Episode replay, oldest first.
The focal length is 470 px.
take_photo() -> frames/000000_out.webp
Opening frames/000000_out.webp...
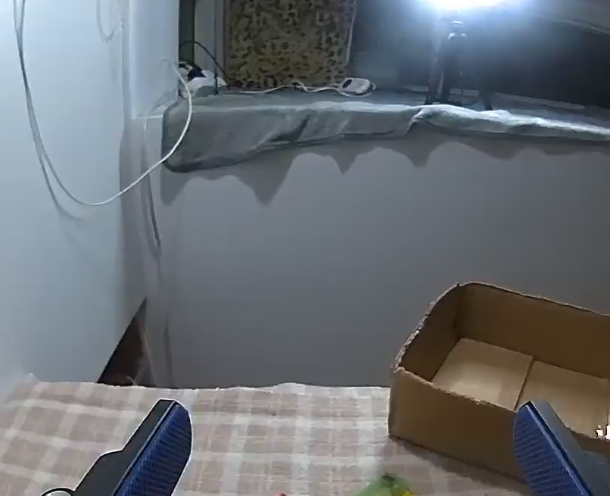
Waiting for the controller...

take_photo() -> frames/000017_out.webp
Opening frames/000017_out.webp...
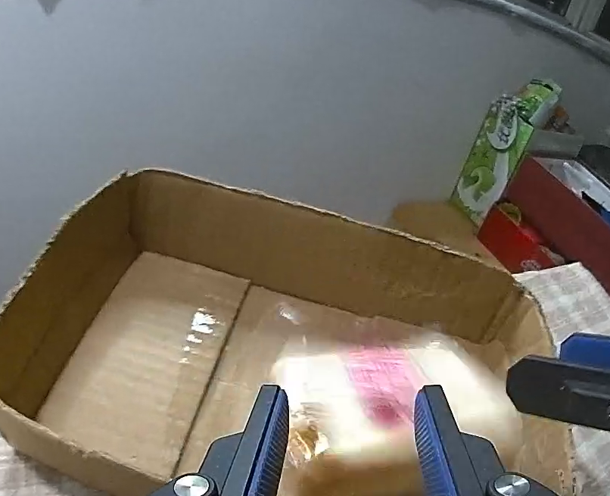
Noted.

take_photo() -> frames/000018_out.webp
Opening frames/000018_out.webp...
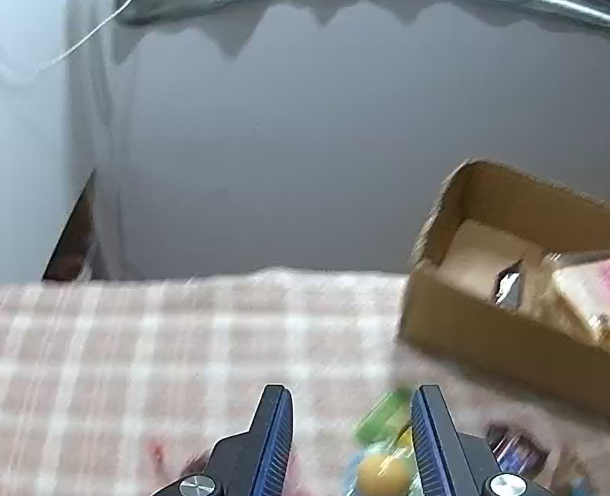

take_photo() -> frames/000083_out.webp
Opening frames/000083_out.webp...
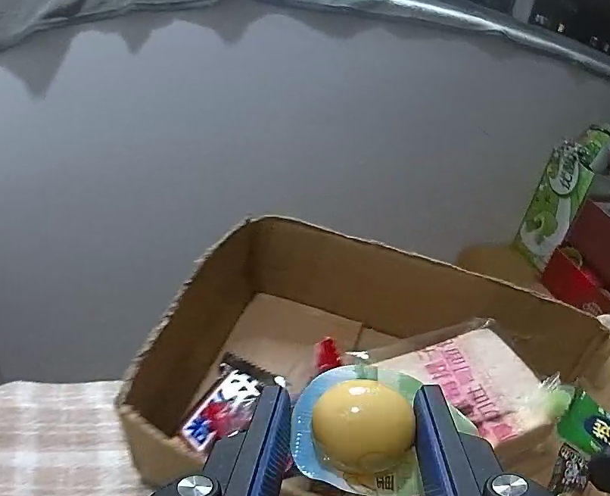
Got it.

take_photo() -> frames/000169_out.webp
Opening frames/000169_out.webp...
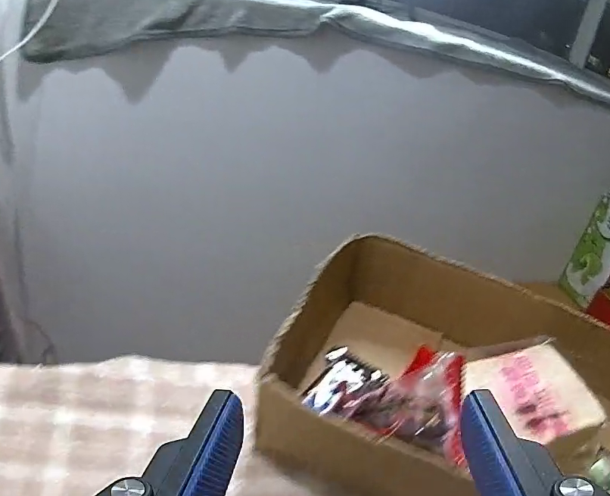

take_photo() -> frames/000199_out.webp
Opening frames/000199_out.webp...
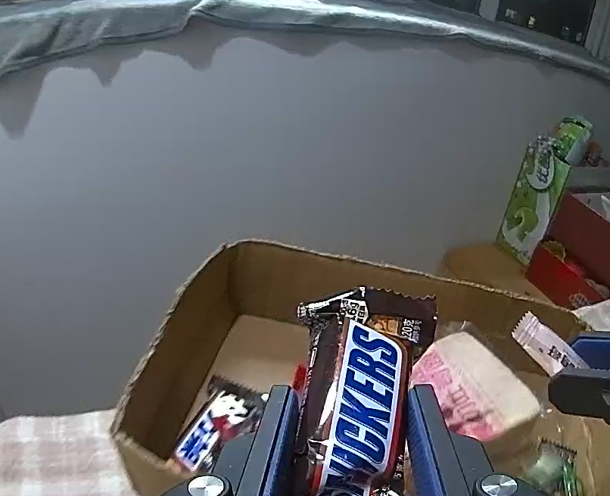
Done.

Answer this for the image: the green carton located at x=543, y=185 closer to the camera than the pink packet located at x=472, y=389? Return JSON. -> {"answer": false}
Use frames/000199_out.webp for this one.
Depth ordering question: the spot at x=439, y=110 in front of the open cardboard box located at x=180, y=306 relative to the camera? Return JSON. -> {"answer": false}
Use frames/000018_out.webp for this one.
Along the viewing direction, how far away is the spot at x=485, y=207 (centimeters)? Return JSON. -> {"answer_cm": 38.1}
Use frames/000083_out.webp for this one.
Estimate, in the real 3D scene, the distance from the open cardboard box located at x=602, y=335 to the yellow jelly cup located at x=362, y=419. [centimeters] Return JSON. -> {"answer_cm": 24.3}
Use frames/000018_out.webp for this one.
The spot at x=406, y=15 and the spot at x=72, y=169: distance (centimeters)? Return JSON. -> {"answer_cm": 52.1}
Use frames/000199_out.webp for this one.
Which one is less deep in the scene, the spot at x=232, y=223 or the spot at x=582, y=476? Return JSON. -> {"answer": "spot at x=582, y=476"}
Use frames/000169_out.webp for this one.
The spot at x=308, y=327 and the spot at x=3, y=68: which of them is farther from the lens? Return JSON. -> {"answer": "spot at x=3, y=68"}
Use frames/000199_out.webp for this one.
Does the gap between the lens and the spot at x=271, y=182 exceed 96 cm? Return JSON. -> {"answer": false}
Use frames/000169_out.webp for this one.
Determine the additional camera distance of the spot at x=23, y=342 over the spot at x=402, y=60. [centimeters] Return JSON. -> {"answer_cm": 13.4}
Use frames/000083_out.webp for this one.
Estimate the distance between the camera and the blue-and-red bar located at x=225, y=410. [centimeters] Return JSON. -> {"answer_cm": 21.3}
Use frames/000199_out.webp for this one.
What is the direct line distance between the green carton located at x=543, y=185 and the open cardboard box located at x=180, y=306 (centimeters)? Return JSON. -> {"answer_cm": 79.5}
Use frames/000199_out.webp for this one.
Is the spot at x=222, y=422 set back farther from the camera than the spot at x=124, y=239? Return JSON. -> {"answer": false}
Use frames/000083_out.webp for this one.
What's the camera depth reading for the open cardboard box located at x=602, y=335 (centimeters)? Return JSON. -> {"answer_cm": 26.0}
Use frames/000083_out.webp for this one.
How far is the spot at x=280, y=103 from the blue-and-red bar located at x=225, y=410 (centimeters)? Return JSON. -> {"answer_cm": 48.1}
